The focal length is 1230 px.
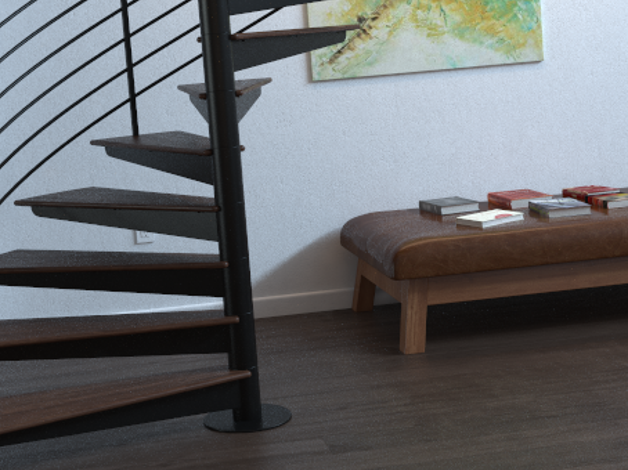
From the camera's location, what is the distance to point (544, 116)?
5.82m

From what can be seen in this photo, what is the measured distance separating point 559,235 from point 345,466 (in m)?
1.67

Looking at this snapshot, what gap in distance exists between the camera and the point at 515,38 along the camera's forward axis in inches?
225

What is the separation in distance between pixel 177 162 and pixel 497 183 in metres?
2.03

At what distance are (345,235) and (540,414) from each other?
5.54 ft

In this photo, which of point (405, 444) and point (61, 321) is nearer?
point (405, 444)

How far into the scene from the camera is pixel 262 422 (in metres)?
4.13

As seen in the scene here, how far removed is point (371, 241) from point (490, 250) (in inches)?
20.6

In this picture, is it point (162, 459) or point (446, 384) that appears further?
point (446, 384)

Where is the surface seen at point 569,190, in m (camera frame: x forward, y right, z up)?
(5.65, 1.14, 0.21)

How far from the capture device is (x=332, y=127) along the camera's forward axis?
5623 millimetres

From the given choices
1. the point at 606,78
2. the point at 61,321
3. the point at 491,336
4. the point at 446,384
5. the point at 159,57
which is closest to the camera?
the point at 61,321

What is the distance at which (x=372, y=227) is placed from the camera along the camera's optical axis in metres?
5.32

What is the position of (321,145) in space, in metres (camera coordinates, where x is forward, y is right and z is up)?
(5.62, 0.03, 0.41)

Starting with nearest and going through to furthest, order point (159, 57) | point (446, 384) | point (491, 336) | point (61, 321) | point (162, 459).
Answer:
point (162, 459), point (61, 321), point (446, 384), point (491, 336), point (159, 57)

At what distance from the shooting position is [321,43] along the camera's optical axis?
462cm

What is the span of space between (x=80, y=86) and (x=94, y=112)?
0.13m

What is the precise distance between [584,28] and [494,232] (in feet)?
4.61

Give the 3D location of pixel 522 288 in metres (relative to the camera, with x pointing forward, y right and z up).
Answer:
(4.98, 0.82, -0.21)

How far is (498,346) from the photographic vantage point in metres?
4.93

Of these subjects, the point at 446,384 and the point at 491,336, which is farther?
the point at 491,336

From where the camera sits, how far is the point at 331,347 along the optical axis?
5065 mm

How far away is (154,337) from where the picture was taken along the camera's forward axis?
13.3ft
